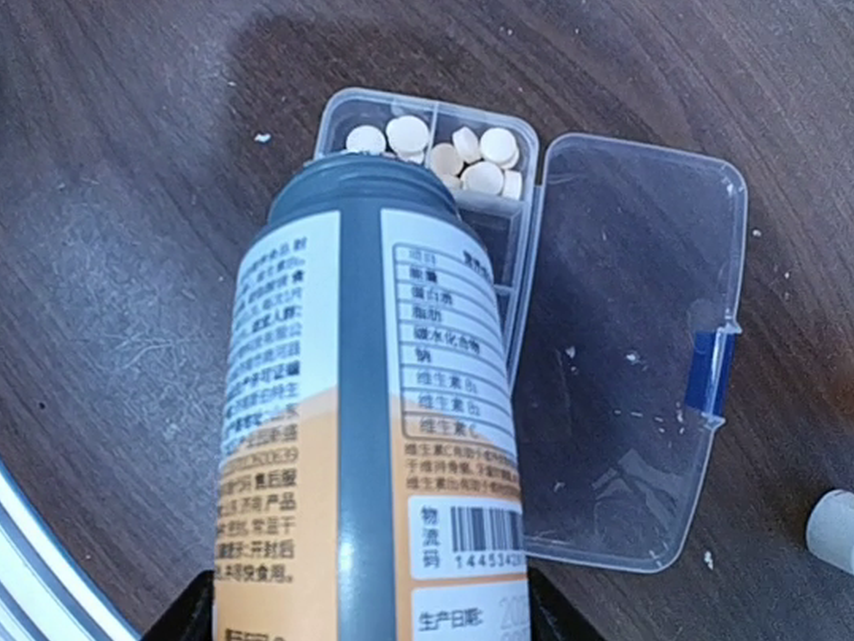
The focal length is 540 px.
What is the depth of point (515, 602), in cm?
6.6
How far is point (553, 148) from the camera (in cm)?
15.4
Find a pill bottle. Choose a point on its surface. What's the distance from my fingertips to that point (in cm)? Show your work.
Where the fingertips would meet: at (370, 598), depth ~ 9.2 cm
Pill bottle: at (373, 564), depth ~ 6.1 cm
Ahead = object depth - fingertip depth = 6.1 - 9.2 = -3.1 cm
Right of the fingertips ~ 0.0 cm
Down from the fingertips ~ -2.3 cm
Total distance = sqrt(ahead**2 + right**2 + down**2) = sqrt((-3.1)**2 + 0.0**2 + (-2.3)**2) = 3.9 cm
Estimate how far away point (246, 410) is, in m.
0.079
